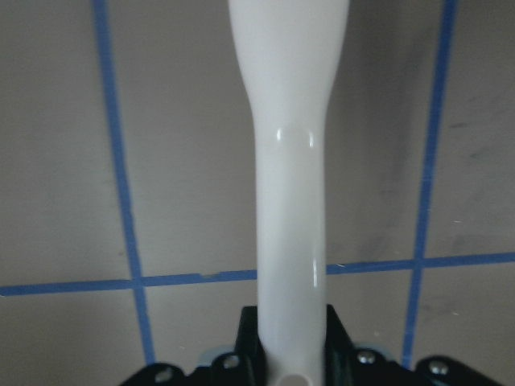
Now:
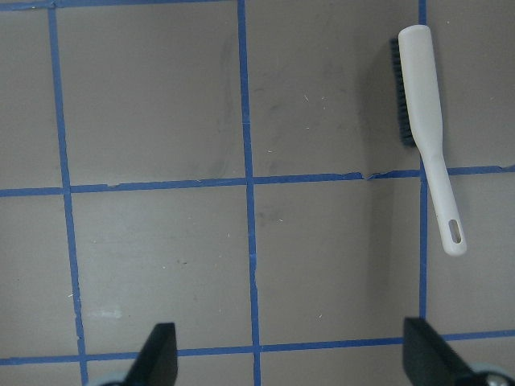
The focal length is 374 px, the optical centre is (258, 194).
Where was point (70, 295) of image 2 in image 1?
out of view
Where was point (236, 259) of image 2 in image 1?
hidden
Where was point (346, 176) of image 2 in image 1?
out of view
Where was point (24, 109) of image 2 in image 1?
[57, 163]
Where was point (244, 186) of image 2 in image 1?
[408, 272]
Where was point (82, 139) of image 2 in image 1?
[158, 208]
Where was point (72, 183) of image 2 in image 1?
[144, 272]
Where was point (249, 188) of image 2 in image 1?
[415, 274]
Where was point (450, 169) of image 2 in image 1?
out of view
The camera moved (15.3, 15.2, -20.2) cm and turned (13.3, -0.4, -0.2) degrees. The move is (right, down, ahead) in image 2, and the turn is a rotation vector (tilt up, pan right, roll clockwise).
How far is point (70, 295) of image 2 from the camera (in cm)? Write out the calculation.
Match in image 1: out of view, so can't triangulate
Estimated depth ≈ 51.6 cm
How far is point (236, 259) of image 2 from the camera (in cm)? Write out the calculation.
Match in image 1: hidden, so can't triangulate
Estimated depth ≈ 51.7 cm
